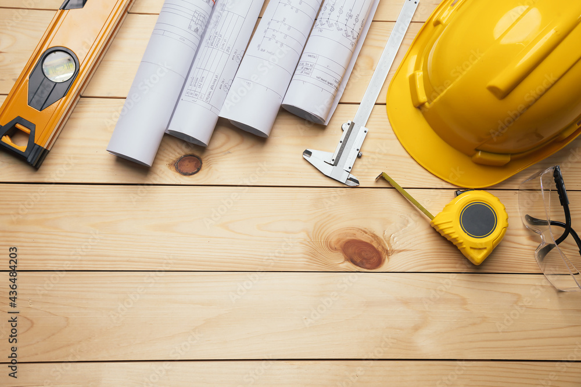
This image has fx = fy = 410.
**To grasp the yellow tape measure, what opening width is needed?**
2.4 in

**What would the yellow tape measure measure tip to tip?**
5.5 in

